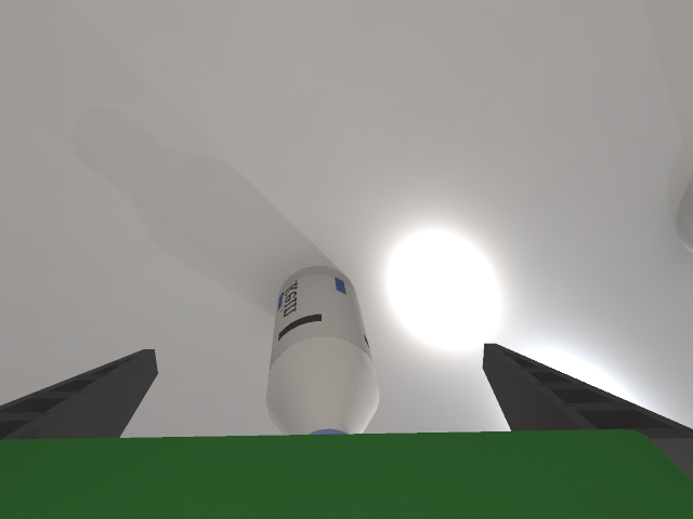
Q: Determine whether the bottle is within 20 centimetres of the end-effector fingertips.
A: yep
Q: what's the in-plane offset to the spot at pixel <456, 417> from the tool tip's line
Answer in cm.
A: 11.3 right, then 17.7 down
Q: The spot at pixel <81, 105>: still ahead of the fingertips after they advance 7 centimetres in the direction they face?
A: yep
Q: The spot at pixel <81, 105> is the target. How far do I shift sideways and vertically to align? Answer in cm.
A: 15.4 left, then 9.4 up
